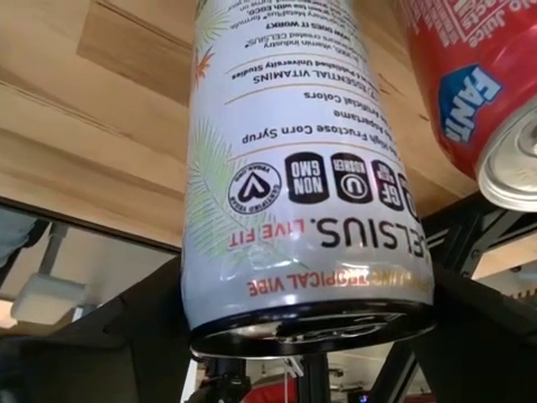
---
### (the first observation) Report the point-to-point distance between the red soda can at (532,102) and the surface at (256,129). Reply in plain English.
~5.8 centimetres

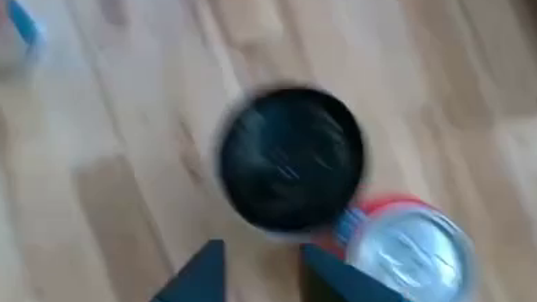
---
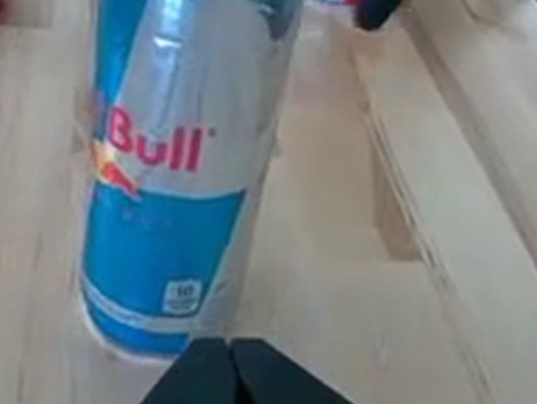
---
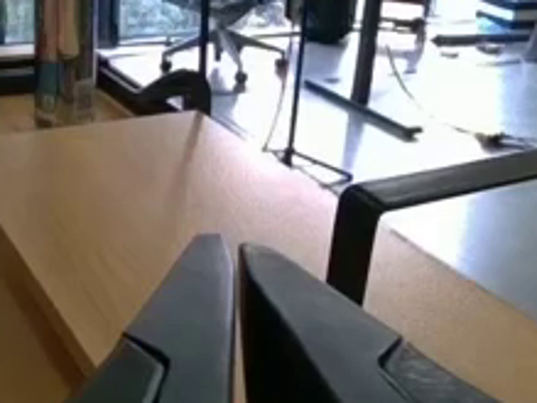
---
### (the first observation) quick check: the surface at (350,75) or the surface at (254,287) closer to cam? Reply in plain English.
It looks like the surface at (254,287) is nearer.

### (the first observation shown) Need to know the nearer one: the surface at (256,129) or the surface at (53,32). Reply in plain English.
That would be the surface at (256,129).

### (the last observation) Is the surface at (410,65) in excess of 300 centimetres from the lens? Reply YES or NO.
YES

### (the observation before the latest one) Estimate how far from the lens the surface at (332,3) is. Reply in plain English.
Close to 50.5 centimetres.

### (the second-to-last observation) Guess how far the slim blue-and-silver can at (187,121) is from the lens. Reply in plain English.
Roughly 23.8 centimetres from the viewpoint.

